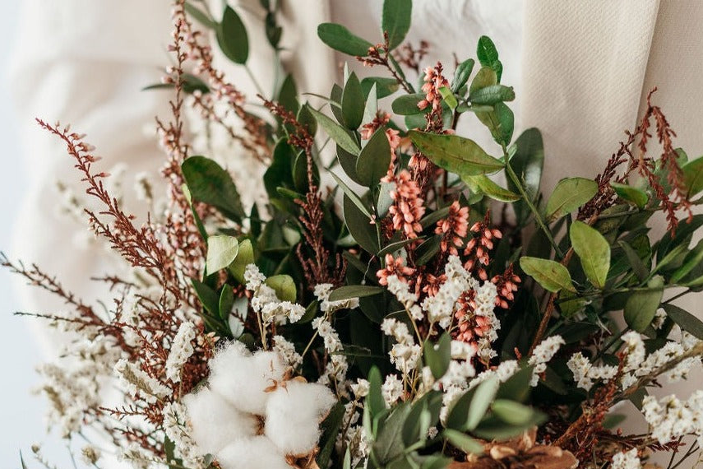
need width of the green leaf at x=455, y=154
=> 0.5 inches.
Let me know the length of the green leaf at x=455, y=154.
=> 1.3 inches.
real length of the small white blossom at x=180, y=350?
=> 0.9 inches.
